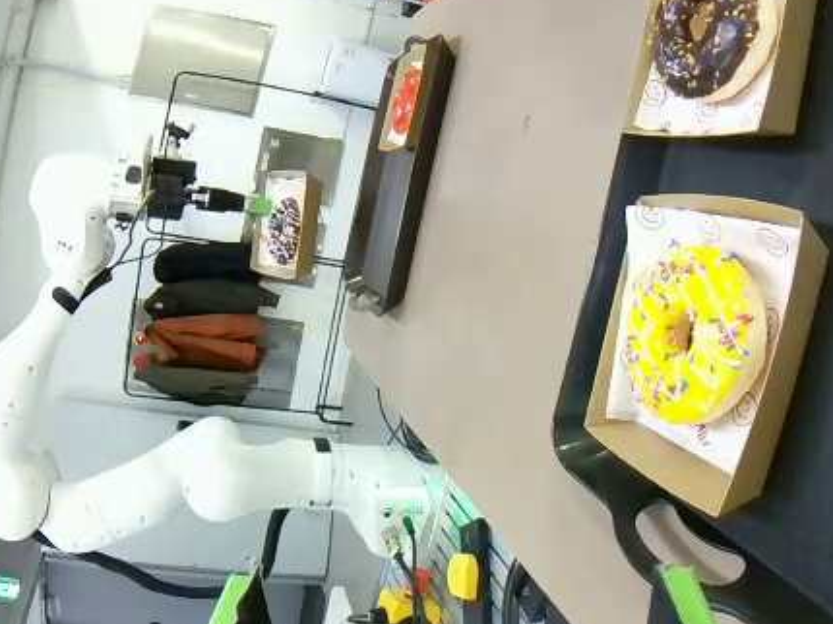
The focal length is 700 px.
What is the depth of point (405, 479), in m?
1.102
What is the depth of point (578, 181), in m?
0.531
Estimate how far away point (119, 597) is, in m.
4.423
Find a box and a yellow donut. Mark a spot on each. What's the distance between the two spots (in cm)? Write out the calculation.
Box: at (702, 483), depth ≈ 33.0 cm
Yellow donut: at (694, 355), depth ≈ 33.3 cm
Difference across the image ≈ 6.3 cm
Depth difference = 33.3 - 33.0 = 0.3 cm
Straight-line distance = sqrt(difference across the image^2 + depth difference^2) = sqrt(6.3^2 + 0.3^2) = 6.3 cm
